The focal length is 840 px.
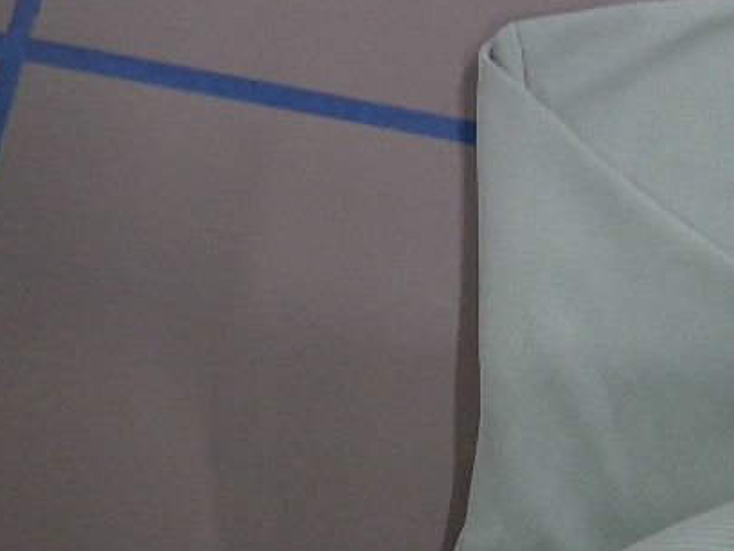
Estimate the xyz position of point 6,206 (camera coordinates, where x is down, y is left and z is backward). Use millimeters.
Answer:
(-26, 135, -318)

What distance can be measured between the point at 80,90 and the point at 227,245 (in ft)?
0.282

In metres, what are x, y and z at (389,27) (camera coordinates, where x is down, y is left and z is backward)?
(-0.102, -0.009, -0.340)

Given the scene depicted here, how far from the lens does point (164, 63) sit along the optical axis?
33.2 cm

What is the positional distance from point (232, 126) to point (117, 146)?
45 millimetres

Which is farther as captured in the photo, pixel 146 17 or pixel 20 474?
pixel 146 17

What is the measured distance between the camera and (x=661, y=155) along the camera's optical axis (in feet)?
1.090

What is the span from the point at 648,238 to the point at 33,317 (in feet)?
0.767

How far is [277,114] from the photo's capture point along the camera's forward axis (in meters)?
0.330

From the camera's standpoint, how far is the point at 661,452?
1.001ft

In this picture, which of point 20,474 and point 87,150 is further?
point 87,150

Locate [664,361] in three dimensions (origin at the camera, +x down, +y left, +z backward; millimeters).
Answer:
(32, -112, -312)

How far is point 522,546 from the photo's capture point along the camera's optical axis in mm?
296

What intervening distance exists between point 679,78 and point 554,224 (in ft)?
0.280

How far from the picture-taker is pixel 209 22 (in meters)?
0.338

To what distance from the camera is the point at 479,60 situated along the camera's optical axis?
33.8 cm

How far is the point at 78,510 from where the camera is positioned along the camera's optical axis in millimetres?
298

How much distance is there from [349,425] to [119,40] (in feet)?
0.581

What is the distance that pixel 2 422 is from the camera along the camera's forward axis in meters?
0.302

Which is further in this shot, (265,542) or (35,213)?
(35,213)

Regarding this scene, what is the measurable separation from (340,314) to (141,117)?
0.110 meters
